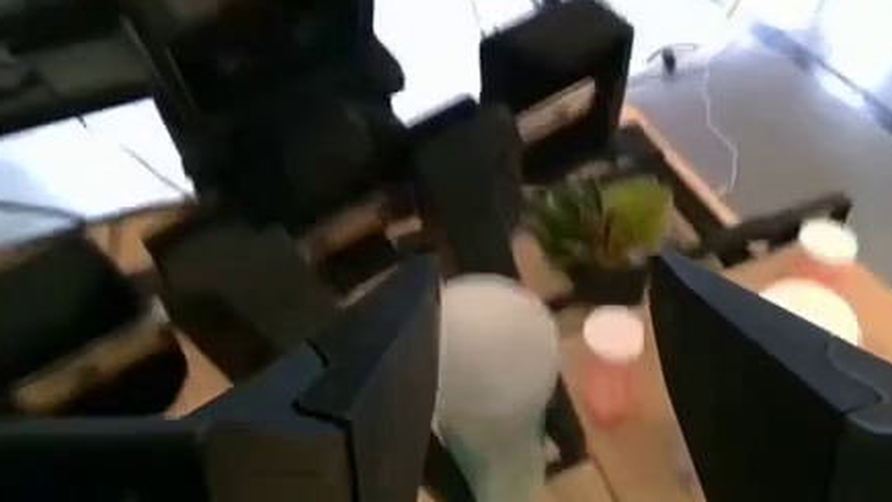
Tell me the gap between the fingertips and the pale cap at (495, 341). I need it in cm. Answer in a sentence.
The pale cap at (495, 341) is located 1.7 cm from the end effector's fingertips.
